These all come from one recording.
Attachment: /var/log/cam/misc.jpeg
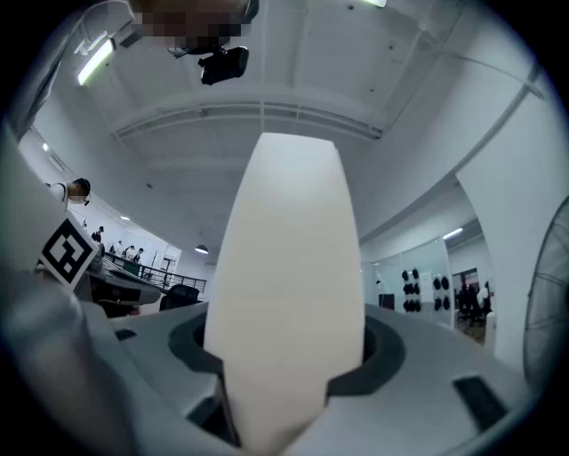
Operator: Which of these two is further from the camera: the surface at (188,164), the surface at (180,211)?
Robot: the surface at (180,211)
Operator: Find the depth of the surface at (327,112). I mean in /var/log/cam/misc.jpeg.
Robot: 1.42 metres
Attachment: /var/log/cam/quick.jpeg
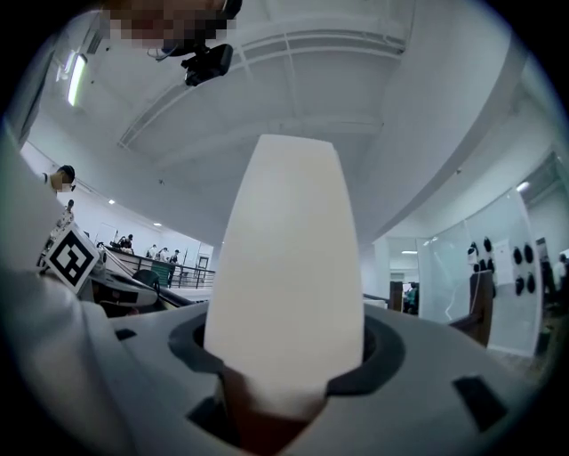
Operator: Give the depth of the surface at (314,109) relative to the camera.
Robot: 1.65 metres
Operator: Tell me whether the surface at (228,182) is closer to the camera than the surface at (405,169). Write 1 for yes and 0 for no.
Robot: 0
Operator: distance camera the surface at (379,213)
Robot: 2.07 metres
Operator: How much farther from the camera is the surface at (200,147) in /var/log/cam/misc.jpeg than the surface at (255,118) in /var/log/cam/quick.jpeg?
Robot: 0.41 metres
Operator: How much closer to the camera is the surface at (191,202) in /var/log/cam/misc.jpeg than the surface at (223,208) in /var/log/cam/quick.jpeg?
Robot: 0.81 metres
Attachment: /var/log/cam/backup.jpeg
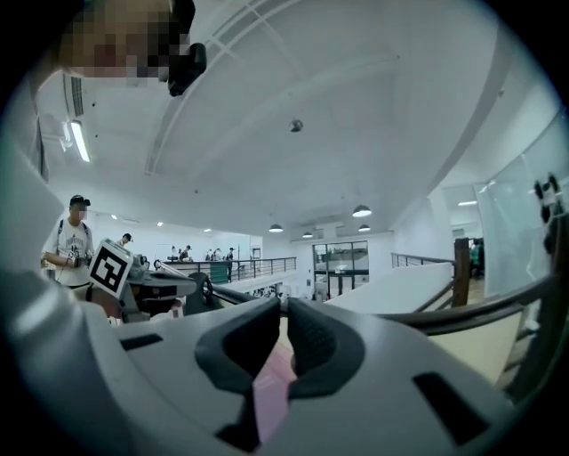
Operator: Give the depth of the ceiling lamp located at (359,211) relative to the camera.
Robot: 3.31 metres
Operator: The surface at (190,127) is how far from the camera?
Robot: 1.89 metres
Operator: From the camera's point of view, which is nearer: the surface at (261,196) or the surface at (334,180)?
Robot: the surface at (334,180)
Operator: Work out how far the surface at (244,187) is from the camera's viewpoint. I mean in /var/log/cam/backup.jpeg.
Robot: 4.15 metres
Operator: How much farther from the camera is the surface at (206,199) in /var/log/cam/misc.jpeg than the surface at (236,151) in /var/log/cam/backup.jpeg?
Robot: 1.07 metres
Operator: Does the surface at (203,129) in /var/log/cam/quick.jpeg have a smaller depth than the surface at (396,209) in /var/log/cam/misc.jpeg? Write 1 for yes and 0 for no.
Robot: 0
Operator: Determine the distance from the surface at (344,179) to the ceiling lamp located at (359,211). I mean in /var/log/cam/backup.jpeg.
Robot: 1.12 metres
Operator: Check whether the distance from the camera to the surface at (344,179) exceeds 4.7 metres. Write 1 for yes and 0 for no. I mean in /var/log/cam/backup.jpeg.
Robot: 0
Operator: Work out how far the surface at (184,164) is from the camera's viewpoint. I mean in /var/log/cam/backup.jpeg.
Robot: 2.83 metres
